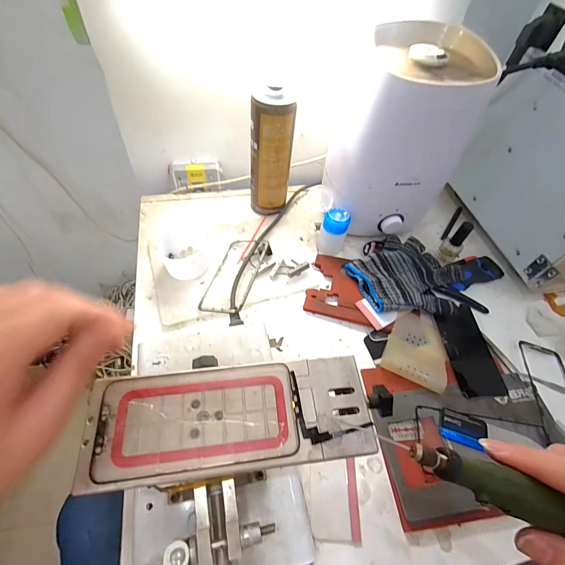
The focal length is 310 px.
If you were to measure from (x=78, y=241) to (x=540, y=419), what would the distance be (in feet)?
3.400

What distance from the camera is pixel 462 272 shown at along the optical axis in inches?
19.80

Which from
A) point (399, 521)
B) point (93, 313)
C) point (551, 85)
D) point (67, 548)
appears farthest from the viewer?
point (67, 548)

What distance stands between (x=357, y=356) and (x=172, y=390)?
267 mm

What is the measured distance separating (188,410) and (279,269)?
287mm

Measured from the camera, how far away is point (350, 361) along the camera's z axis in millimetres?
262

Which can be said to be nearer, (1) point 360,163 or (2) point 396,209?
(1) point 360,163

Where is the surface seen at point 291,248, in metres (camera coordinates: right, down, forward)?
(0.016, -0.055, 0.519)

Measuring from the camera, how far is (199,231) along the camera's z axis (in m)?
0.524

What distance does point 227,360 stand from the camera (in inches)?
12.77

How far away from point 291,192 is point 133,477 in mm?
495

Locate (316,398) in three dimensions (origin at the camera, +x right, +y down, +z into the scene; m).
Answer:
(0.026, 0.089, 0.243)

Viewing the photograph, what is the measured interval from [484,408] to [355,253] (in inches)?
11.08

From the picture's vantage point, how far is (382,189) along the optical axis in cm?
45.8

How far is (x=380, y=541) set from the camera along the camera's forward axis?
31.6 cm

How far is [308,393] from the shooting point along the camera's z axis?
0.244 metres

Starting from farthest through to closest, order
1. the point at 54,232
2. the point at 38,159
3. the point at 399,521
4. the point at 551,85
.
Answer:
the point at 54,232 → the point at 38,159 → the point at 551,85 → the point at 399,521

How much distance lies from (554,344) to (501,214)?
21.6cm

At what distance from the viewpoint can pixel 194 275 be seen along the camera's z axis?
0.470m

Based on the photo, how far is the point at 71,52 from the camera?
56.4 centimetres

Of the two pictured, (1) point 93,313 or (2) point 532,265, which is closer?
(1) point 93,313

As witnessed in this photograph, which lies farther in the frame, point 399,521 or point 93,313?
point 399,521

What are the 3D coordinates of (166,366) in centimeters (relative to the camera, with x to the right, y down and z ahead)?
(-11.6, 8.4, 31.6)
